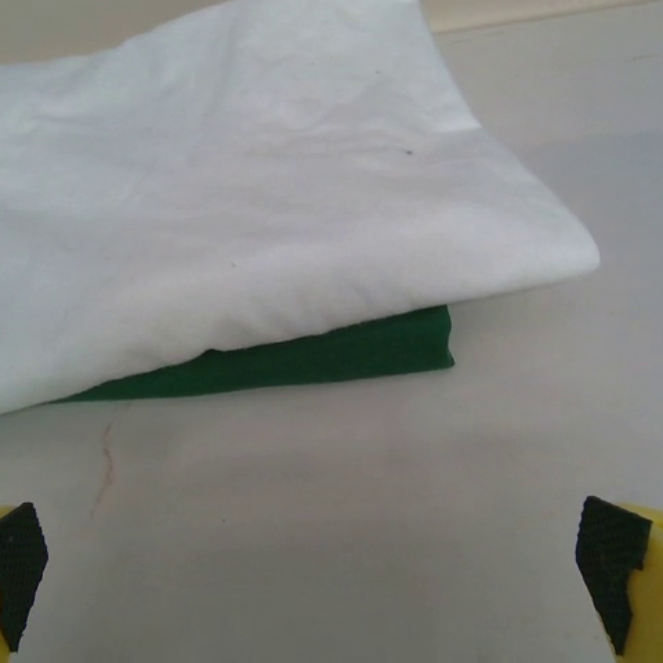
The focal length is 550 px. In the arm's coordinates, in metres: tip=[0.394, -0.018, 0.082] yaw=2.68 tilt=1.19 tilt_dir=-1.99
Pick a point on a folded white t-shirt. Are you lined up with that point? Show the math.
Folded white t-shirt: at (187, 209)
Going straight down, the gripper lands at: (333, 633)
Error right in the picture ≈ -0.045 m
Error up in the picture ≈ 0.132 m
Picture right, in the arm's axes = (cos(yaw), sin(yaw)) = (cos(2.68), sin(2.68)) = (-0.895, 0.445)
Picture up, in the arm's axes = (-sin(yaw), cos(yaw)) = (-0.445, -0.895)
Move = error right × picture right + error up × picture up = -0.045 × (-0.895, 0.445) + 0.132 × (-0.445, -0.895) = (-0.018, -0.138) m
Target = tip + move = (0.394, -0.018) + (-0.018, -0.138) = (0.376, -0.156) m
Length of the move = √((-0.018)² + (-0.138)²) = 0.139 m
Lined up (within 0.02 m)? 0.139 ≥ 0.02, so no
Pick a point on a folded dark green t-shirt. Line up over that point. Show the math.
Folded dark green t-shirt: at (311, 357)
Going straight down, the gripper lands at: (333, 633)
Error right in the picture ≈ -0.003 m
Error up in the picture ≈ 0.081 m
Picture right, in the arm's axes = (cos(yaw), sin(yaw)) = (cos(2.68), sin(2.68)) = (-0.895, 0.445)
Picture up, in the arm's axes = (-sin(yaw), cos(yaw)) = (-0.445, -0.895)
Move = error right × picture right + error up × picture up = -0.003 × (-0.895, 0.445) + 0.081 × (-0.445, -0.895) = (-0.033, -0.074) m
Target = tip + move = (0.394, -0.018) + (-0.033, -0.074) = (0.361, -0.092) m
Length of the move = √((-0.033)² + (-0.074)²) = 0.081 m
Lined up already (within 0.02 m)? 0.081 ≥ 0.02, so no
